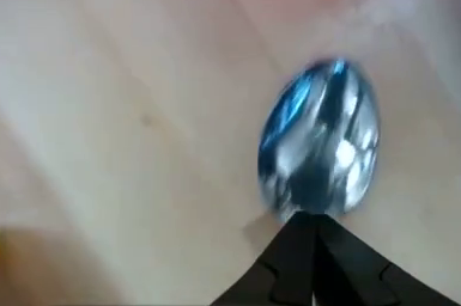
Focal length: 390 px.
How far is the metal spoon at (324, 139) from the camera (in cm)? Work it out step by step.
Actual span ≈ 3.9 cm
Endpoints: (260, 139), (377, 139)
Apparent span = 377 - 260 = 117 px
Depth = focal length · actual span / apparent span = 390 · 3.9 / 117 = 13.0 cm
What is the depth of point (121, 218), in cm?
14.3
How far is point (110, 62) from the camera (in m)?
0.135
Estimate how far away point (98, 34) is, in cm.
13.4
